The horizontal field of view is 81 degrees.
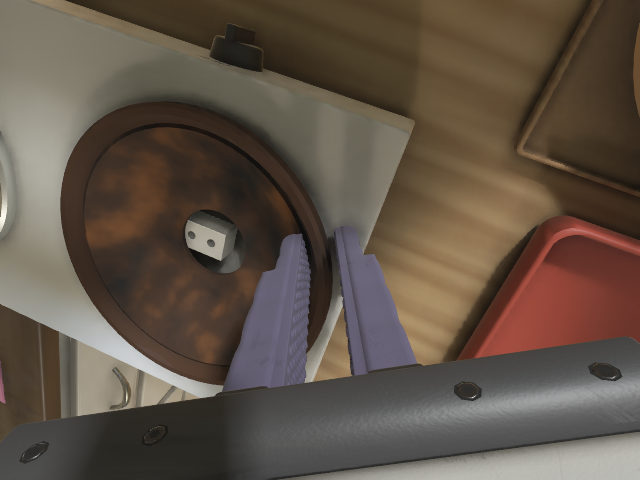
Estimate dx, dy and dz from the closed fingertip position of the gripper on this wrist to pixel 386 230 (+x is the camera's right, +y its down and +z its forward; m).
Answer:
(0.048, -0.013, 0.070)

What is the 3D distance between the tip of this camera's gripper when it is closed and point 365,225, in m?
0.028

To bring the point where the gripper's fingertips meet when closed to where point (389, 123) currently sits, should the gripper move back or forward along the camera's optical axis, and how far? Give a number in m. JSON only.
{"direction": "back", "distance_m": 0.021}

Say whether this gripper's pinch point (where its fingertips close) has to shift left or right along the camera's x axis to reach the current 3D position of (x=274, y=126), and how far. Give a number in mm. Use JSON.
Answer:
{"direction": "left", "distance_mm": 25}

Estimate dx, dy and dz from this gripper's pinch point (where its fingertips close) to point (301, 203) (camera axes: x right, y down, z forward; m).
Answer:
(-0.011, -0.025, -0.015)

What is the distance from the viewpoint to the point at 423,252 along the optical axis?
27.7cm

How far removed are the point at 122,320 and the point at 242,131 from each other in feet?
0.586

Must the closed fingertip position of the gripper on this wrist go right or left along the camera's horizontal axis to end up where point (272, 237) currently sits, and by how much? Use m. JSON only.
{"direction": "left", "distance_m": 0.032}

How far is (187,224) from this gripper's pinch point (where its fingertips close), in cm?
11.5

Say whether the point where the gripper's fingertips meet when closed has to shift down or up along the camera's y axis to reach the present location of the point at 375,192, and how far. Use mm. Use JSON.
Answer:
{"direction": "up", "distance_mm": 30}

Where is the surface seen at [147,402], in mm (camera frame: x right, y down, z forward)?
(-337, 318, 735)

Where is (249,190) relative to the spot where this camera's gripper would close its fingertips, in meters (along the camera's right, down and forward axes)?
(-0.044, -0.036, 0.021)

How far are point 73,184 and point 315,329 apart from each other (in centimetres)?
17.8

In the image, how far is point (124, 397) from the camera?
57.1 cm

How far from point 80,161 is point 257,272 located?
12.9cm

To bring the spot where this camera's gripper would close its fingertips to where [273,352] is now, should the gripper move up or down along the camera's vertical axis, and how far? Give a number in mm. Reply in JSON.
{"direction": "down", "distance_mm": 26}

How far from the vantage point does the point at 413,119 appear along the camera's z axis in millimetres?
245

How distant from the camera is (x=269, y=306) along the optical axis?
0.433 ft

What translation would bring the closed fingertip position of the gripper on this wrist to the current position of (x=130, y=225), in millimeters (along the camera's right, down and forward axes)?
(-135, -16, 59)

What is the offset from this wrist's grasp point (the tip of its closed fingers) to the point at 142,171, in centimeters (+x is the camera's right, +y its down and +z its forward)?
(-11.5, -5.0, 3.4)
